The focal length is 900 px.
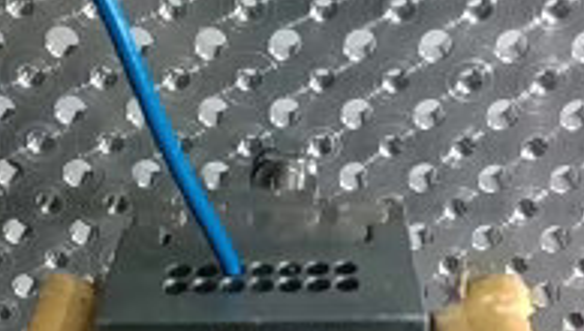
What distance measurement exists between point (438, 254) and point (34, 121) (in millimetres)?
124

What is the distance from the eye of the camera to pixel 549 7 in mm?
238

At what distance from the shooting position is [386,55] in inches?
9.61

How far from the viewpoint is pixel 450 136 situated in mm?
256

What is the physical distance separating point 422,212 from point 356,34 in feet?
0.193

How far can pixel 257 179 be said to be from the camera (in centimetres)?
25.8

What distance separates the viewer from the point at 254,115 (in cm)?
25.3

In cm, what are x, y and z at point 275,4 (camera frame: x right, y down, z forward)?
(-0.4, -4.2, 23.8)

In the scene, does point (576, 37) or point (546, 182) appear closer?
point (576, 37)

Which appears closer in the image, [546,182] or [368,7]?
[368,7]

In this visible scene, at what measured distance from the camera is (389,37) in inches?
9.53

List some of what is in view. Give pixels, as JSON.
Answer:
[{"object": "connector", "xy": [263, 290]}, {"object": "blue cable", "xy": [124, 43]}]

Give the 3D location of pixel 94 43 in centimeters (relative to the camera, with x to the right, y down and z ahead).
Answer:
(-5.3, -3.3, 24.2)

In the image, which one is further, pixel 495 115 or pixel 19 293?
pixel 19 293

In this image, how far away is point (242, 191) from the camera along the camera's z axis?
0.264 m

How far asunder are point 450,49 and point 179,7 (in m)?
0.073

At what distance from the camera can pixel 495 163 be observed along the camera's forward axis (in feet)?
0.852

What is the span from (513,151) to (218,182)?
0.277 ft
